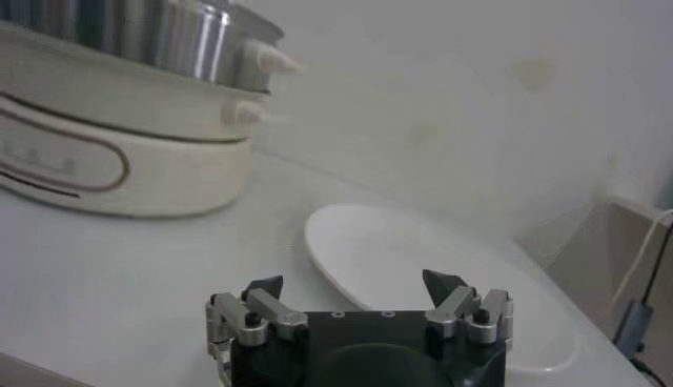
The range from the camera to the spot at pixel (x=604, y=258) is 74.2 cm.
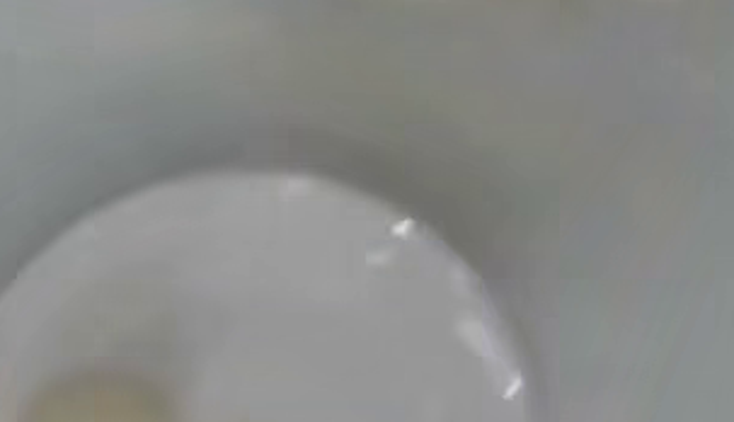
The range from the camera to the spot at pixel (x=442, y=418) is 43.0 cm.
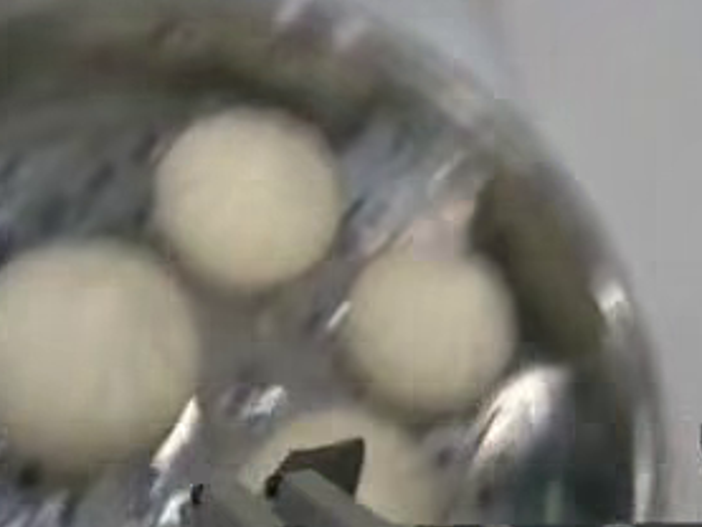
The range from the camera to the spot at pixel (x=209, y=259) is 33.8 cm.
